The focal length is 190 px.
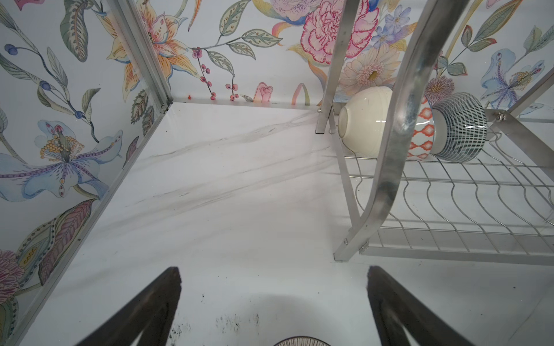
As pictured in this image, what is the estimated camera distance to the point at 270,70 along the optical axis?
0.494 meters

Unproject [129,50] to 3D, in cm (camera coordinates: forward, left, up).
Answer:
(43.8, 32.7, 24.9)

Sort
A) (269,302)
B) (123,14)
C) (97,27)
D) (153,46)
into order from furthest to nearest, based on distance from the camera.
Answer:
(153,46) → (123,14) → (97,27) → (269,302)

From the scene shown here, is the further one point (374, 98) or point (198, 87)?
point (198, 87)

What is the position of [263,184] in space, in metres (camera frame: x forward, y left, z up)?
(0.362, 0.020, -0.029)

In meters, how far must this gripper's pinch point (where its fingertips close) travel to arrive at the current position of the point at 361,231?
0.150

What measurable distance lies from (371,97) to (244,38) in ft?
1.036

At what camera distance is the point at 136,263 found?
10.90 inches

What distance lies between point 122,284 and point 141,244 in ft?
0.164

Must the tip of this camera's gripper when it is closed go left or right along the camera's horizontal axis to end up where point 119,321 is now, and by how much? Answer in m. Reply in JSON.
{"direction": "left", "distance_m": 0.049}

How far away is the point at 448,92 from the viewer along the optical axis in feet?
1.690

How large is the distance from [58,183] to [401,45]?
71.5 cm

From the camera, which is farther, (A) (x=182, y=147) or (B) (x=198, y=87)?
(B) (x=198, y=87)

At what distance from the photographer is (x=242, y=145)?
0.424 m

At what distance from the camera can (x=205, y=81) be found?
523 mm

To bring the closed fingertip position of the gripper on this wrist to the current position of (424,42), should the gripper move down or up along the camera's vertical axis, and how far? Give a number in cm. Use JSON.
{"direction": "up", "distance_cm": 12.9}

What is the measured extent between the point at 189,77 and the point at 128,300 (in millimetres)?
470

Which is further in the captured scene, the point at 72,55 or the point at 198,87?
the point at 198,87

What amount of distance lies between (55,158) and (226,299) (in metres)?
0.341

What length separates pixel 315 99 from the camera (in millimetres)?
543

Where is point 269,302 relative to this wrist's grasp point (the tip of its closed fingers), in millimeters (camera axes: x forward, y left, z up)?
(158, 5, -113)

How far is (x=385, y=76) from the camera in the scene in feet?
1.614

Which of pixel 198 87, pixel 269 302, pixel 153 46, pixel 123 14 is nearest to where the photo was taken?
pixel 269 302

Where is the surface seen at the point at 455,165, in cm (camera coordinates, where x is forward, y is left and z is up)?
(39.7, -37.1, 0.4)

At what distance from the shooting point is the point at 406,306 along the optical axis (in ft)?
0.227

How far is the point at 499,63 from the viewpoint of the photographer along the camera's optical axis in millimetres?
461

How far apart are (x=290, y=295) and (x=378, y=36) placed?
1.683ft
